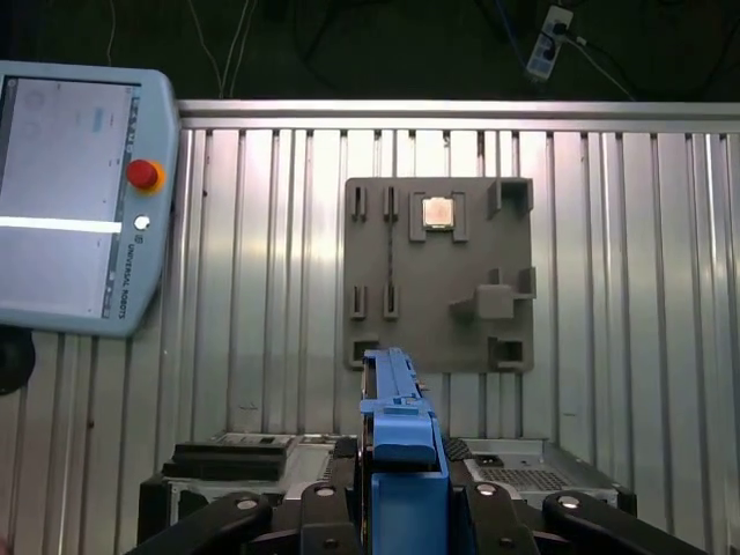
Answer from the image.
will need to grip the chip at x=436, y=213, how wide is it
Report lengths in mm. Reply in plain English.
To grasp the chip at x=436, y=213, the gripper must open about 32 mm.
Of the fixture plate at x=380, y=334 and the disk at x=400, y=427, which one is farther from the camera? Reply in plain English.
Of the two, the disk at x=400, y=427 and the fixture plate at x=380, y=334, the farther is the fixture plate.
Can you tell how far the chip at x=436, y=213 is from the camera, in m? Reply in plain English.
Looking through the camera, the chip at x=436, y=213 is about 0.503 m away.
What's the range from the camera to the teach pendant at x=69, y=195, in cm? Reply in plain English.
The teach pendant at x=69, y=195 lies at roughly 50.2 cm from the camera.
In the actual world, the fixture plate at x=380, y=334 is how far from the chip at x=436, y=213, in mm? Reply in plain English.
The distance of the fixture plate at x=380, y=334 from the chip at x=436, y=213 is about 146 mm.
